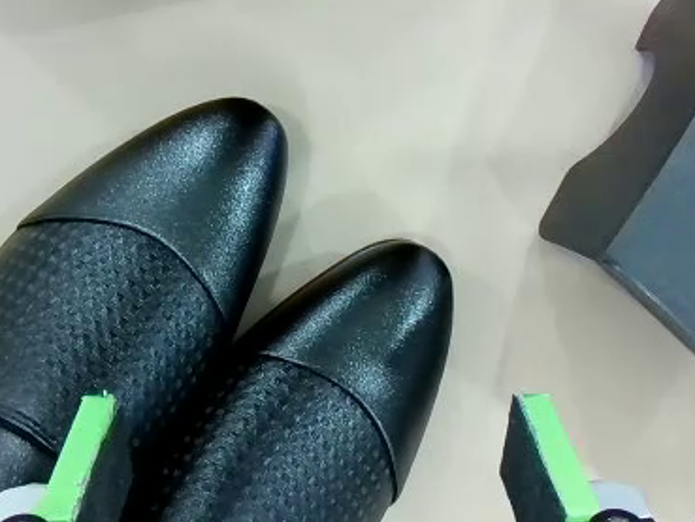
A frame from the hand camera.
What's the distance from my viewpoint to the spot at pixel (511,304)?
A. 28 cm
B. 19 cm
C. 13 cm
-> A.
Of the two, the spot at pixel (613,302) and the spot at pixel (121,153), which one is farther back?
A. the spot at pixel (121,153)
B. the spot at pixel (613,302)
-> B.
How far is the spot at pixel (326,357) from me, looking through this camera?
A. 22 cm
B. 11 cm
C. 44 cm
D. 6 cm
-> A.
How far off is the spot at pixel (247,504) from whoever took this picture?
A. 10 cm
B. 3 cm
C. 6 cm
D. 19 cm
-> D.
Could you tell me how far apart the spot at pixel (140,61) and the spot at pixel (326,357) really are?
A. 3 cm
B. 14 cm
C. 7 cm
D. 28 cm
-> B.
Estimate depth: the spot at pixel (140,61).
A. 18 cm
B. 12 cm
C. 37 cm
D. 26 cm
-> D.
Less than 50 cm between the lens and the spot at pixel (407,370)?
A. No
B. Yes
-> B.
